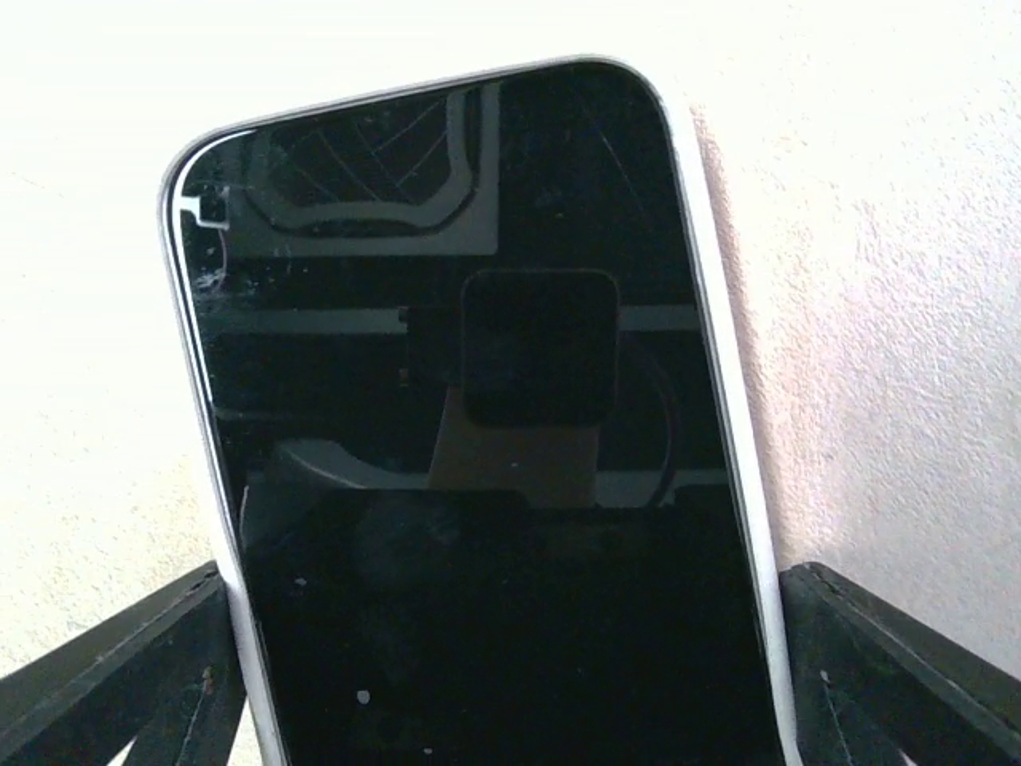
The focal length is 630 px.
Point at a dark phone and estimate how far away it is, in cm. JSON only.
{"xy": [540, 326], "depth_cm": 8.3}
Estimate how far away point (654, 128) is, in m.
0.081
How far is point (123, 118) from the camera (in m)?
0.092
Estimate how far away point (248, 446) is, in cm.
8.5
